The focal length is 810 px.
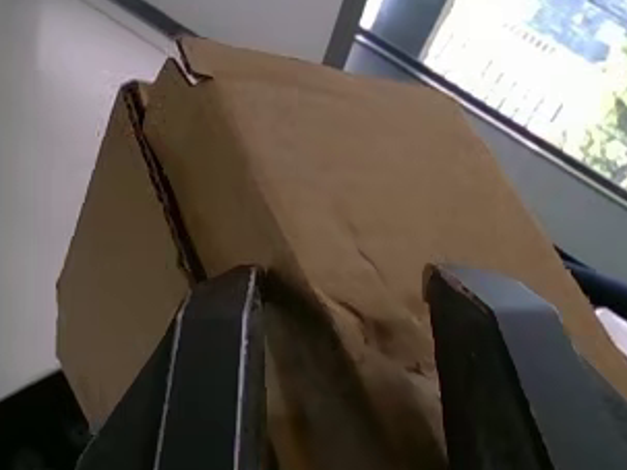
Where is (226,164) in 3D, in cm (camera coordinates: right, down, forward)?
(-1.2, -1.0, 11.3)

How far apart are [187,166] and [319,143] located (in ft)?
0.066

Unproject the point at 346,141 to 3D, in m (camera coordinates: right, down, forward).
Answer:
(0.005, -0.015, 0.129)

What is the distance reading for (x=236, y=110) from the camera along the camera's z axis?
0.116 m

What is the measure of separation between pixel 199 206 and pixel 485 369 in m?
0.052

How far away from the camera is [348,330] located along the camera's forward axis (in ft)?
0.321

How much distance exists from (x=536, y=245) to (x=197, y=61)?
0.224 ft

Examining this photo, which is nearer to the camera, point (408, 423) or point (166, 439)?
point (166, 439)

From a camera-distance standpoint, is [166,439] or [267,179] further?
[267,179]

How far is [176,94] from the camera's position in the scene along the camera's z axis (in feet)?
0.400

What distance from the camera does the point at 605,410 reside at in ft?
0.231

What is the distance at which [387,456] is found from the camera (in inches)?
3.55

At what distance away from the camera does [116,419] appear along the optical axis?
7.1 centimetres

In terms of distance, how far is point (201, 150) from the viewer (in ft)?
0.383

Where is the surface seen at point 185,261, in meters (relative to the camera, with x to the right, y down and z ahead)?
(-0.018, 0.004, 0.116)

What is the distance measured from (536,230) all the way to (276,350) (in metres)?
0.068

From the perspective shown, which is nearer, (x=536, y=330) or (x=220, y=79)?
(x=536, y=330)

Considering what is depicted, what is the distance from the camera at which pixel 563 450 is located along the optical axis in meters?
0.066

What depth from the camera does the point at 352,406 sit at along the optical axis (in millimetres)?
94

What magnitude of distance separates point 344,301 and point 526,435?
0.037 meters

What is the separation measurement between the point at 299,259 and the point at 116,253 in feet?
0.151
